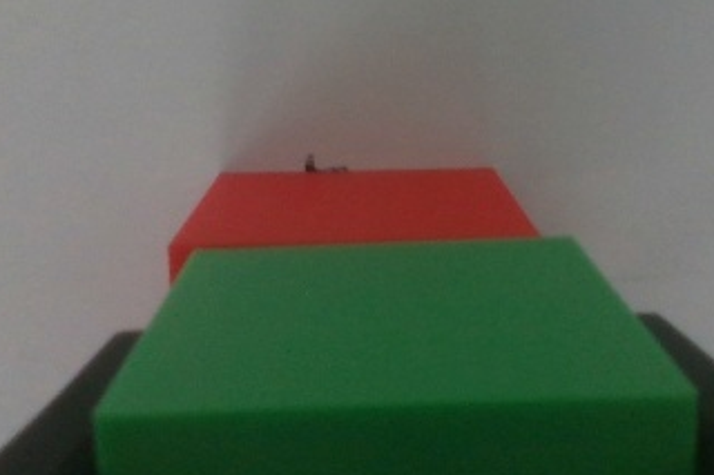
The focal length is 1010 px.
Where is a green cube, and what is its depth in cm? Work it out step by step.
Location: (400, 395)
Edges: (105, 393), (695, 393)
Apparent span = 695 - 105 = 590 px
Real span ≈ 5.4 cm
Depth = focal length × real span / apparent span = 1010 × 5.4 / 590 = 9.2 cm
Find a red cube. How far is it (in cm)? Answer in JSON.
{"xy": [349, 217], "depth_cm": 15.5}
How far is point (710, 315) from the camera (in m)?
0.186
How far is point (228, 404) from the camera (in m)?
0.088
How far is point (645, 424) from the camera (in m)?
0.091
